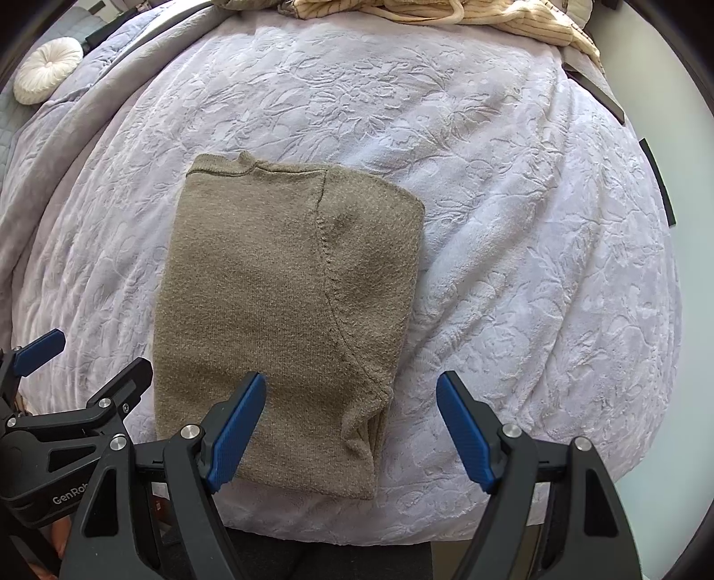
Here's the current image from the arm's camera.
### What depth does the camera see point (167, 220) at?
216 millimetres

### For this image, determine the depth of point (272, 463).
163 millimetres

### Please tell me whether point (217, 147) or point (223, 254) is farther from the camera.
point (217, 147)

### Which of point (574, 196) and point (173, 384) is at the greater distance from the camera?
point (574, 196)

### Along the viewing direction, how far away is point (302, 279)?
178 millimetres

